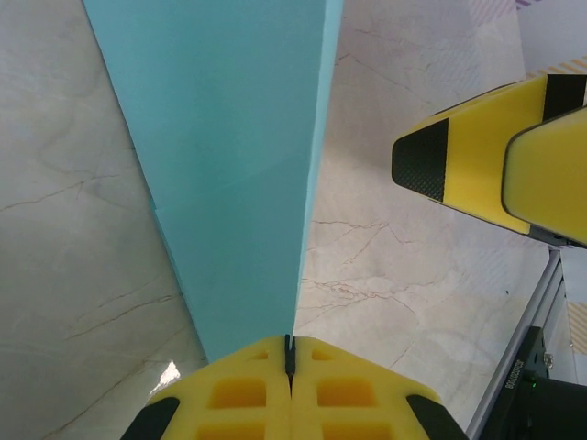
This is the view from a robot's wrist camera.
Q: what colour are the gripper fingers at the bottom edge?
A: Yellow with black parts
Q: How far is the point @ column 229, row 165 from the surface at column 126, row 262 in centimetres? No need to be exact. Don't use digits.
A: Four centimetres.
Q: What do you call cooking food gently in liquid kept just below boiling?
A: Simmering
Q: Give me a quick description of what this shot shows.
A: A wrist-camera view of yellow gripper fingers at the end of a light blue sheet-like piece on a pale marbled surface, with another yellow and black device at the right.
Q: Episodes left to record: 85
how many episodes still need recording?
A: 85 episodes
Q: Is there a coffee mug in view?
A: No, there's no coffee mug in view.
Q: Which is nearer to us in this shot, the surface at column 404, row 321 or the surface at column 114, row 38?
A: The surface at column 114, row 38.
